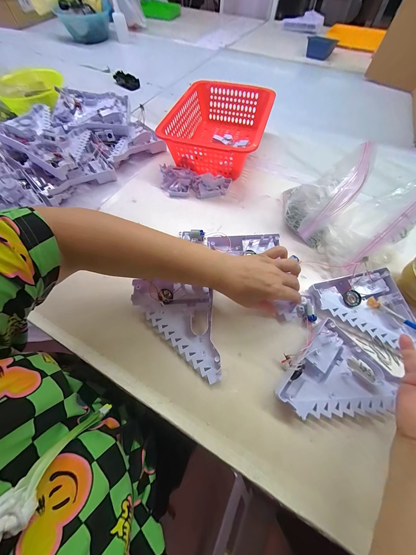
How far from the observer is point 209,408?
0.883ft

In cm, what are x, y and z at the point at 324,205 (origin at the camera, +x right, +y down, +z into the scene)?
(19.1, -11.9, 32.6)

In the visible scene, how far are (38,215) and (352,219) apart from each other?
18.14 inches

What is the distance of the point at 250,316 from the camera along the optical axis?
0.33 m

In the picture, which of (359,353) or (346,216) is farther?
(346,216)

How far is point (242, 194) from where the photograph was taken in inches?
18.15

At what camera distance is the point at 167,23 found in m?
1.11

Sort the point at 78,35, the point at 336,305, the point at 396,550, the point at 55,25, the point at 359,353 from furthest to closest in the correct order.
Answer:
1. the point at 55,25
2. the point at 78,35
3. the point at 336,305
4. the point at 359,353
5. the point at 396,550

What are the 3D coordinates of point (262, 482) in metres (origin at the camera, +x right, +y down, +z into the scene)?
(0.065, 0.242, 0.234)

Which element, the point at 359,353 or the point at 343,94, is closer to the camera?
the point at 359,353

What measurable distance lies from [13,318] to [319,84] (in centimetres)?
122.9

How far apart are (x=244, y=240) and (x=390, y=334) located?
0.27 metres

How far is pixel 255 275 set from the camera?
0.884ft

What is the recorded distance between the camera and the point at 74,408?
0.24 meters

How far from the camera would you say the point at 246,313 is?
1.074 feet

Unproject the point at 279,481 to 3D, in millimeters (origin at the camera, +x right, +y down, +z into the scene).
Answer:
(85, 241, 234)

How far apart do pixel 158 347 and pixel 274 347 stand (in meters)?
0.18

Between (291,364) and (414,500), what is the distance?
141 millimetres

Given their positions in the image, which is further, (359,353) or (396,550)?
(359,353)

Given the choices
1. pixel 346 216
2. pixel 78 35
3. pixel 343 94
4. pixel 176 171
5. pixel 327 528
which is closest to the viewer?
pixel 327 528

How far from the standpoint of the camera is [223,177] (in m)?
0.47

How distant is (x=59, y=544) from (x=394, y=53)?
1374mm

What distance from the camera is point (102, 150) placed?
1.641 feet
